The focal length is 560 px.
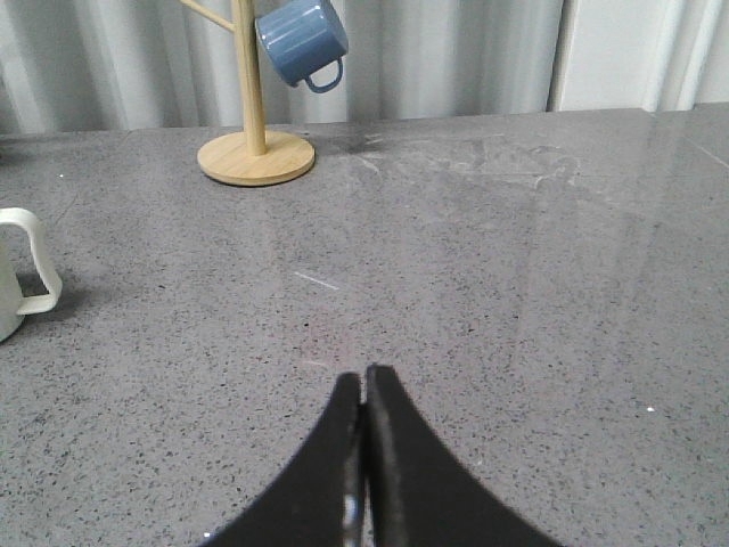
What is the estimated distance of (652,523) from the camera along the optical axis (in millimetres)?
267

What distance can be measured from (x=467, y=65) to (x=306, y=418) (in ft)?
1.88

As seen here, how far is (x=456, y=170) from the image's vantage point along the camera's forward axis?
608 mm

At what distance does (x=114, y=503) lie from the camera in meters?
0.28

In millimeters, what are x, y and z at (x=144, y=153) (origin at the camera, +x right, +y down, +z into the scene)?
(-253, -125, 660)

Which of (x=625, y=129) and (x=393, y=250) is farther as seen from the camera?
(x=625, y=129)

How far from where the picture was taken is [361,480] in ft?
0.24

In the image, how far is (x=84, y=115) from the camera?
0.73m

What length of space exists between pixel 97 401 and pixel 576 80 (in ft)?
2.22

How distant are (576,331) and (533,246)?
0.11m

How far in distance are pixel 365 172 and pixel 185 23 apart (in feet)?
0.98

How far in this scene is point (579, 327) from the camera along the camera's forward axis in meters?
0.39

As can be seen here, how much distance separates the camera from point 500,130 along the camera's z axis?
0.70 m

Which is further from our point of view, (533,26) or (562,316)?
(533,26)

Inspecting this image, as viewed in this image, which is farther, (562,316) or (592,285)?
(592,285)

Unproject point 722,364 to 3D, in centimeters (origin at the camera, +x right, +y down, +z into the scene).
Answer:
(22.7, 6.5, 35.4)

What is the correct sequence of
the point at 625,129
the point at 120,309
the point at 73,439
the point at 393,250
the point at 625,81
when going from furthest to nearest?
the point at 625,81 → the point at 625,129 → the point at 393,250 → the point at 120,309 → the point at 73,439

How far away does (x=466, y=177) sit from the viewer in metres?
0.59

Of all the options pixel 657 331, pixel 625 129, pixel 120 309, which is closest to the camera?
pixel 657 331

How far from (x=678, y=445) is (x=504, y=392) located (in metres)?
0.09

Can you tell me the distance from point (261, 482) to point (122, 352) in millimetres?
145

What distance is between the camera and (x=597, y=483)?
11.23 inches

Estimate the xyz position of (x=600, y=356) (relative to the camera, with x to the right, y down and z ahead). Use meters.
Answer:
(0.153, 0.061, 0.361)
